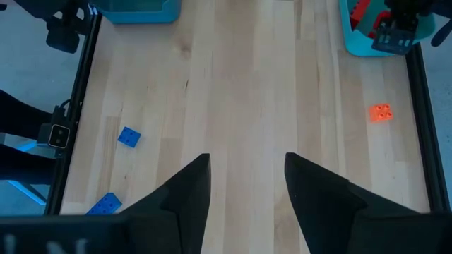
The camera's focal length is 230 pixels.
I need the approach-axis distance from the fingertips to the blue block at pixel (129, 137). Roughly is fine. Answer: 0.34m
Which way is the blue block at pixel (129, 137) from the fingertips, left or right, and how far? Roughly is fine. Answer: left by 0.21m
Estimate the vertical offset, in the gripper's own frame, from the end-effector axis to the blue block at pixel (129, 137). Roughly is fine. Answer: down by 0.13m
